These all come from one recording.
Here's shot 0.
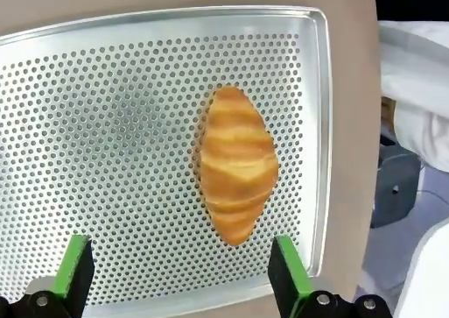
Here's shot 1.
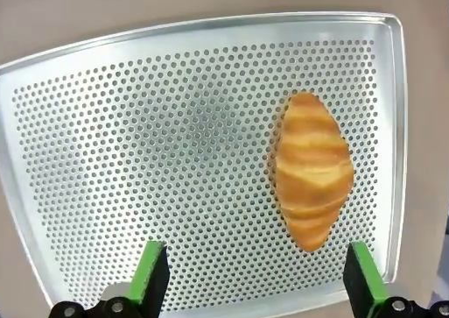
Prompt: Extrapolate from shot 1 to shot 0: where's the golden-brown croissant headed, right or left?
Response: Left

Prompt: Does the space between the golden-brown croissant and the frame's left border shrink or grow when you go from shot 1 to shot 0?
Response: Shrink

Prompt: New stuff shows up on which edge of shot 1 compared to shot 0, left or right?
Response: Left

